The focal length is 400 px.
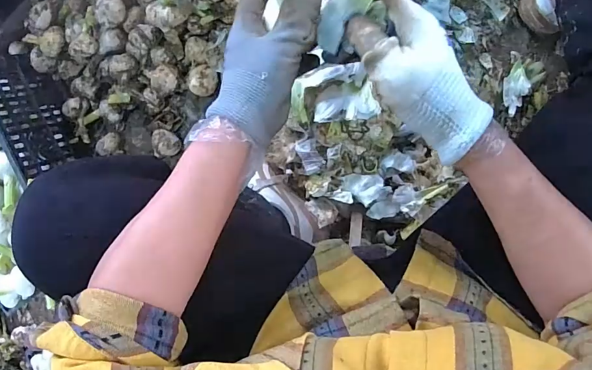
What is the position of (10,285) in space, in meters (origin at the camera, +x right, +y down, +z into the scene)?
(-0.516, 0.171, 0.574)

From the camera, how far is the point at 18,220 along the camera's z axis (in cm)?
28.5

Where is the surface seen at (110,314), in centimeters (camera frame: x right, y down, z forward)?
(-12.9, 8.8, 24.7)

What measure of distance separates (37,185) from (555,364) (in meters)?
0.402

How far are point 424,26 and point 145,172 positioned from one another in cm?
23.4

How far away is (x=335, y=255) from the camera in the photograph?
0.383 meters

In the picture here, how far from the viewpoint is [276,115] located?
0.291 m

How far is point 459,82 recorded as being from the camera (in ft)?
0.813

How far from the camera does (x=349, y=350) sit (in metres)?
0.239

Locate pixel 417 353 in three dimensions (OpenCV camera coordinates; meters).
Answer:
(0.077, 0.103, 0.225)

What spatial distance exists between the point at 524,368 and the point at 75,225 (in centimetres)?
33.9

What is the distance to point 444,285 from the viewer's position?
0.326 meters

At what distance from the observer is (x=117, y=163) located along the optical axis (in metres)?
0.299

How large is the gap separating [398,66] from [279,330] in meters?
0.237

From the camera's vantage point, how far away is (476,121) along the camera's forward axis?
245mm

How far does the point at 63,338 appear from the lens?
22.6 cm

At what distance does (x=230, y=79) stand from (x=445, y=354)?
0.235 metres
